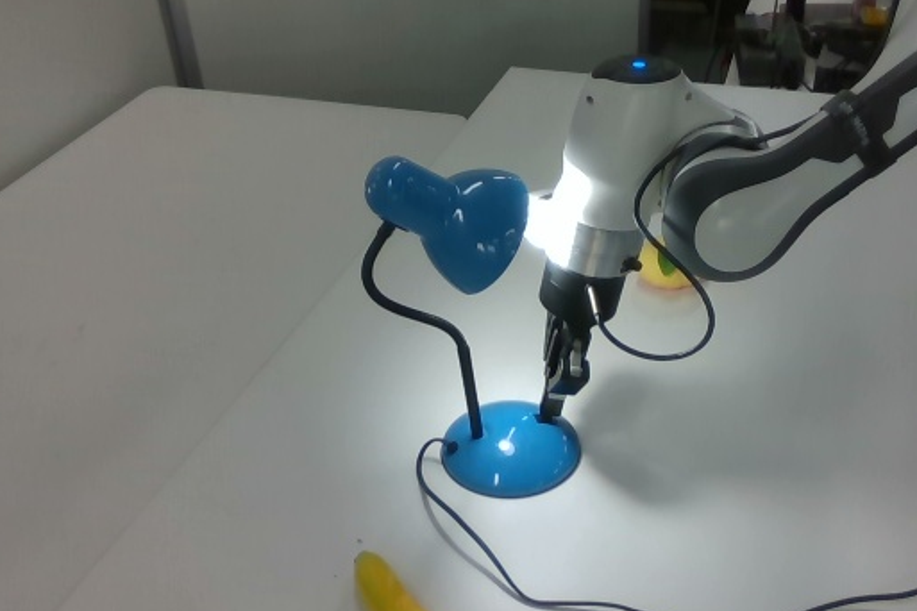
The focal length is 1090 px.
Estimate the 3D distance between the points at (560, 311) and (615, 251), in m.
0.081
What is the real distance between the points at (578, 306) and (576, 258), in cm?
5.1
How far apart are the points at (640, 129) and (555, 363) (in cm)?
25.4
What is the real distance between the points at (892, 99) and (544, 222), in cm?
30.2
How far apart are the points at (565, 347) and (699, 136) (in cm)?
22.4
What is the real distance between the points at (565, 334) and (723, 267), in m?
0.195
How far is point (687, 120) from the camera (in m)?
0.885
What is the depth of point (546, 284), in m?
0.977
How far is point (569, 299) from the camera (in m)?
0.962
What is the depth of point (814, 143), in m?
0.797
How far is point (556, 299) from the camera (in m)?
0.969
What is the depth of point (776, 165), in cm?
80.4
